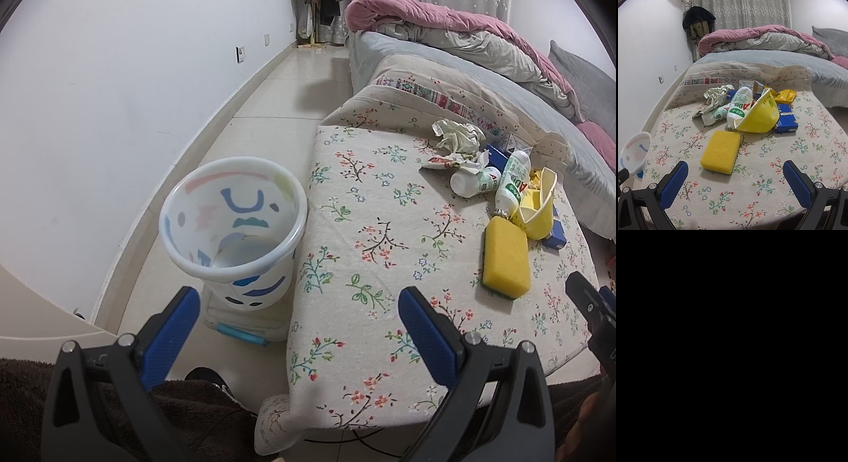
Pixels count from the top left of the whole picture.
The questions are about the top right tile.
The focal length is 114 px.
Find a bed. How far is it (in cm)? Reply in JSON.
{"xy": [790, 60], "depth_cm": 48.8}
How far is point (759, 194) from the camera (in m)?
0.176
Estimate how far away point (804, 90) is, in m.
0.417
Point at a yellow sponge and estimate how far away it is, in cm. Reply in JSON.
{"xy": [721, 154], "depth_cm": 20.6}
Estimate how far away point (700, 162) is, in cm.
20.0
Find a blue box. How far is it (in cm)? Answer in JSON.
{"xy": [786, 121], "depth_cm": 26.2}
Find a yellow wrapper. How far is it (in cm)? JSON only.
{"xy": [786, 95], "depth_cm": 35.3}
